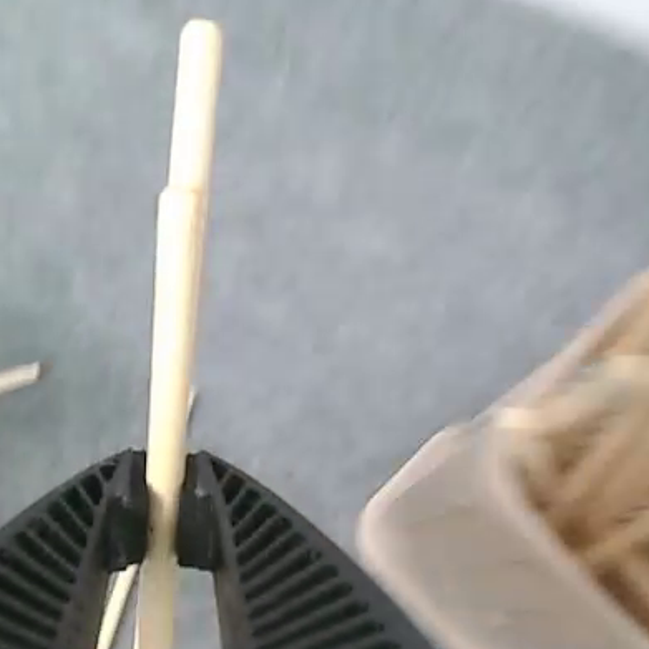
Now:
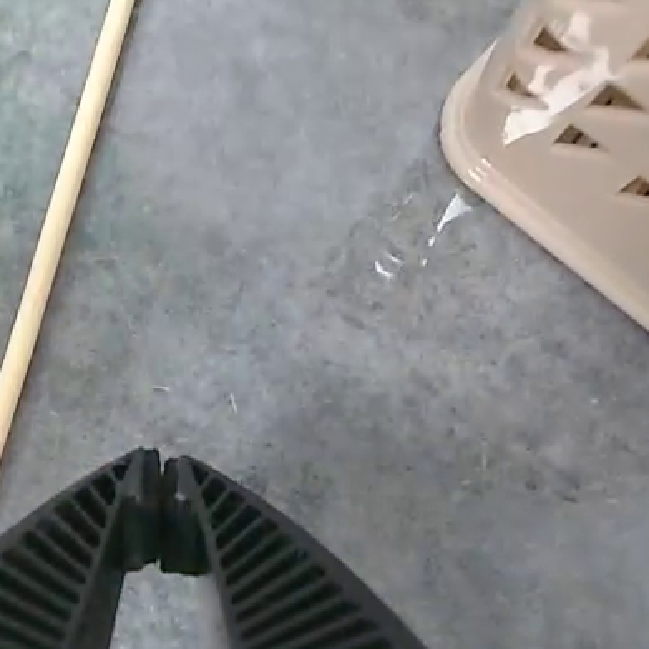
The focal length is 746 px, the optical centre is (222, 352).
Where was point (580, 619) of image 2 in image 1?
out of view
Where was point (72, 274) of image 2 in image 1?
[136, 601]
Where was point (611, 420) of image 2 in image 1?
out of view
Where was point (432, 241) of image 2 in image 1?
hidden
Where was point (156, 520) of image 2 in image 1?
on the gripper
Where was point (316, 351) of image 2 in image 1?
out of view
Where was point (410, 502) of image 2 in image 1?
out of view
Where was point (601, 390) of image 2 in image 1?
out of view
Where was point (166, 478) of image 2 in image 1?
on the gripper
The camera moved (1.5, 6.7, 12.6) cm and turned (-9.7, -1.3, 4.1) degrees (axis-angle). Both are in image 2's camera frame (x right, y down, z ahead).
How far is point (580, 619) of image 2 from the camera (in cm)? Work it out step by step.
Same point in image 1: out of view, so can't triangulate
Estimated depth: about 16.4 cm
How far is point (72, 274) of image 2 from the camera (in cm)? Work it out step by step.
Same point in image 1: (136, 601)
Lens distortion: small
Without the rotation = (136, 601) rotated by (9.7, 1.3, -4.1) degrees = (169, 471)
Shift in y = 471 - 274 = 197 px
Pixels from centre = 471 - 352 = 119 px
Depth = (focal length * move down - pixels from centre * move ahead) / shift = (746 * 6.7 - 119 * 12.6) / 197 = (4998.2 - 1499.4) / 197 = 3498.8 / 197 = 17.8 cm
